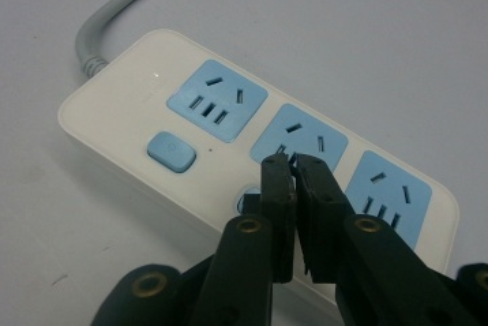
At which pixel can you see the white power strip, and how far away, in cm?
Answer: [146, 101], 12.5cm
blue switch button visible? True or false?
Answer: true
